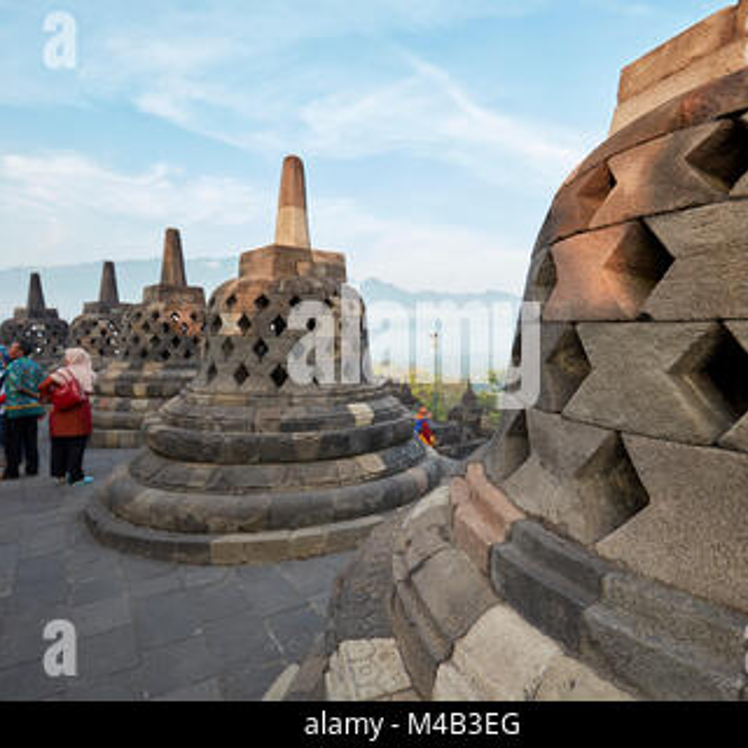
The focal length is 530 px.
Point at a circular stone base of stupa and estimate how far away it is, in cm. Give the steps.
Position in the image: (251, 513)
Edge pixels: (92, 531), (447, 471)
Size in the image = √((447 − 92)² + (531 − 471)²) = 360 px
Actual size ≈ 325.1 cm
Distance from the camera = focal length × actual size ÷ size in the image = 530 × 325.1 ÷ 360 = 478.6 cm
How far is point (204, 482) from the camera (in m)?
4.968
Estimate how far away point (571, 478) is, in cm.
238.6
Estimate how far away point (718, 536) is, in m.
2.034
